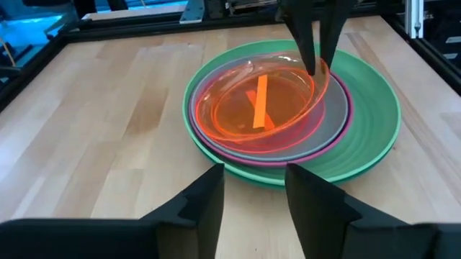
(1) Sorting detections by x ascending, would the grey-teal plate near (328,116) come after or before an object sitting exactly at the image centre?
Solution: after
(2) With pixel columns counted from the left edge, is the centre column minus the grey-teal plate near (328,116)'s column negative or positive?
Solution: negative
